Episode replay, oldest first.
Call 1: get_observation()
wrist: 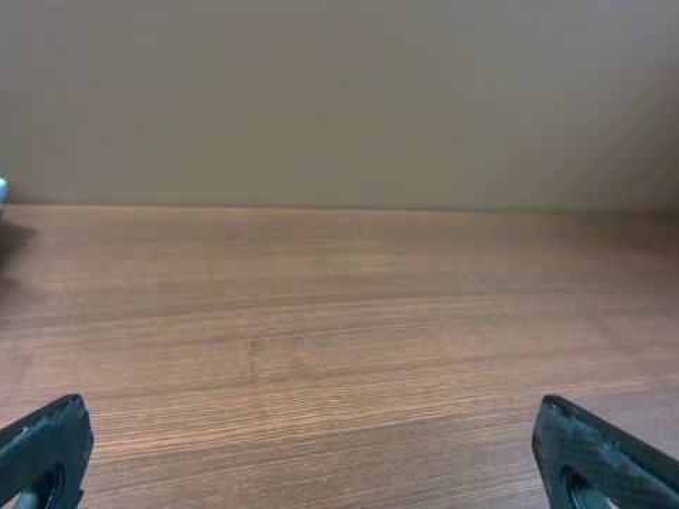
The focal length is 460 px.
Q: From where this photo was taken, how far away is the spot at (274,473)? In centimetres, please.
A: Approximately 28.1 centimeters.
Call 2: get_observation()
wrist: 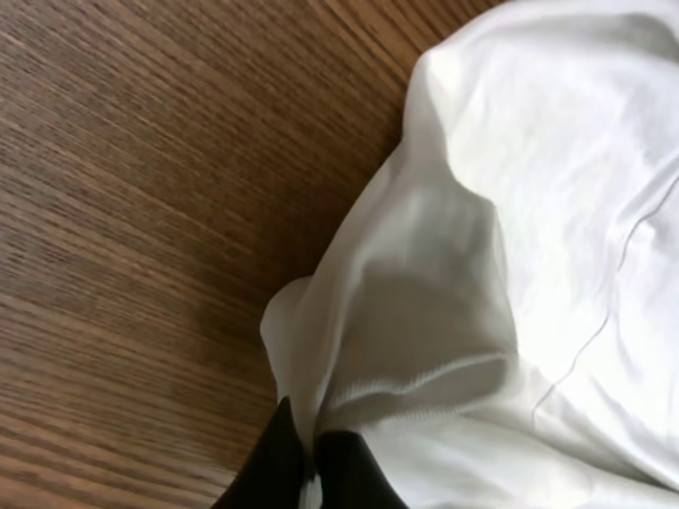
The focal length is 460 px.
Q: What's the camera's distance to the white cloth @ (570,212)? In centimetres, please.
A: Approximately 15.5 centimeters.
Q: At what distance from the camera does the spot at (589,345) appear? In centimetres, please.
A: Approximately 17.5 centimeters.
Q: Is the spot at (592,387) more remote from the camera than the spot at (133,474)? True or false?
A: True.
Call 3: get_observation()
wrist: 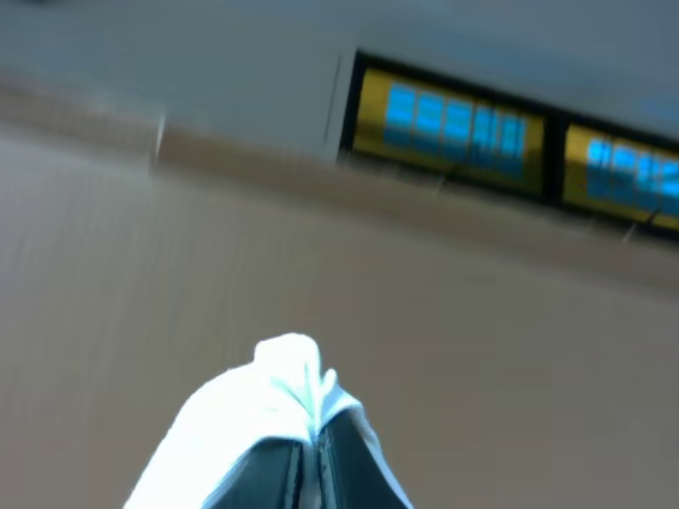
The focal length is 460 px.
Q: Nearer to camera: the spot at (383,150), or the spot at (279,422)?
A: The spot at (279,422).
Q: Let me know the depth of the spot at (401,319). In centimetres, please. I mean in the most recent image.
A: Approximately 29.8 centimeters.
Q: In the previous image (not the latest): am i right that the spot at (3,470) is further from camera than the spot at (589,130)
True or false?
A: False.
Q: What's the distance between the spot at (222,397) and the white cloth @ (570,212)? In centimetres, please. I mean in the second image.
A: Approximately 12.5 centimeters.
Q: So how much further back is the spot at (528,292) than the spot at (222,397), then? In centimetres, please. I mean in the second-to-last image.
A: Approximately 2.7 centimeters.
